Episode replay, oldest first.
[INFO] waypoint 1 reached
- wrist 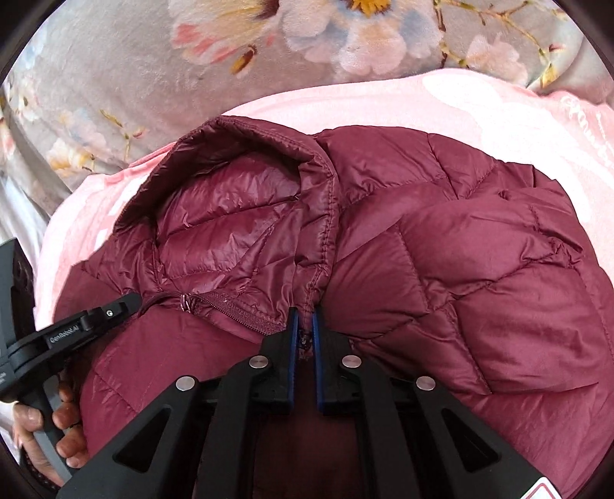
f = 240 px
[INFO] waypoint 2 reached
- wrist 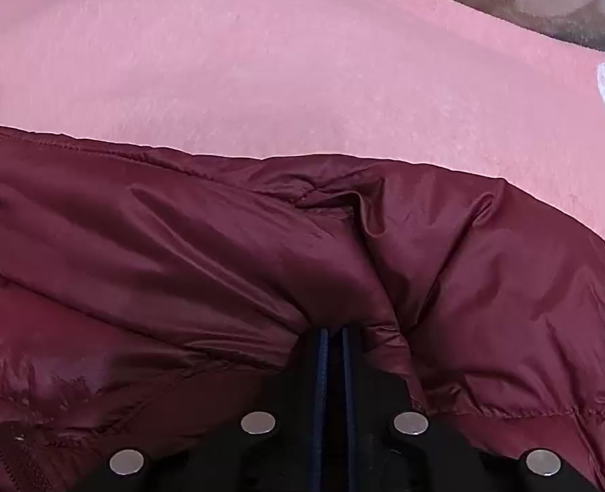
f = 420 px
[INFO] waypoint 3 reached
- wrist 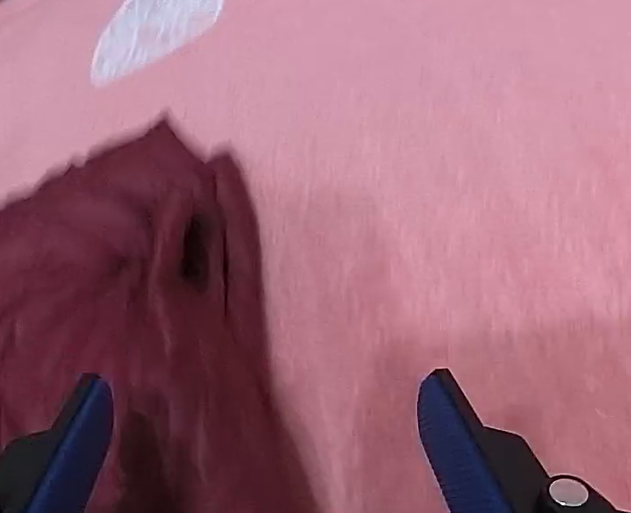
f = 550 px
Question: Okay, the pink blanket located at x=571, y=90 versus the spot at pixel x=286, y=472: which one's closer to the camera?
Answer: spot at pixel x=286, y=472

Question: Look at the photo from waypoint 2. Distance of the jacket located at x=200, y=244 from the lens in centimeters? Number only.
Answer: 11.0

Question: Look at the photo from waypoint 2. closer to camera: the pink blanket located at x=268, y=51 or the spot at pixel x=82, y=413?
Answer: spot at pixel x=82, y=413

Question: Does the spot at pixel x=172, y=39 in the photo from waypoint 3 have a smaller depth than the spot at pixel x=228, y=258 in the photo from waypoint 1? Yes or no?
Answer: No

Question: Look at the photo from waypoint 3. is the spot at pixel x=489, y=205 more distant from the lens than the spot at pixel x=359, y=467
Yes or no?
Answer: Yes

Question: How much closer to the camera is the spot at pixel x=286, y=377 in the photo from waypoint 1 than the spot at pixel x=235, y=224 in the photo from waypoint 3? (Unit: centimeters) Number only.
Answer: 13.3

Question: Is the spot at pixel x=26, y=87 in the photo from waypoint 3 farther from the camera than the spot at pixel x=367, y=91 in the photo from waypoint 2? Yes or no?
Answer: Yes

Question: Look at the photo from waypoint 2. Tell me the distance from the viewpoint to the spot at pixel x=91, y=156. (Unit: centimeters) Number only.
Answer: 11.8

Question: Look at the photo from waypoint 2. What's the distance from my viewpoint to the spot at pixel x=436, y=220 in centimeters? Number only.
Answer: 10.4

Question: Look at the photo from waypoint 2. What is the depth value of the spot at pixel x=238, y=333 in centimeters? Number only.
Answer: 10.9

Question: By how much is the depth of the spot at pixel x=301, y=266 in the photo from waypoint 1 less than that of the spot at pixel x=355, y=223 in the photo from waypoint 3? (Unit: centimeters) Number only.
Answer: 7.4

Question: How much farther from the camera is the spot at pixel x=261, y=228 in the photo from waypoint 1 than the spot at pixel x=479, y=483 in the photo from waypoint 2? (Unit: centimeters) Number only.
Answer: 10.2

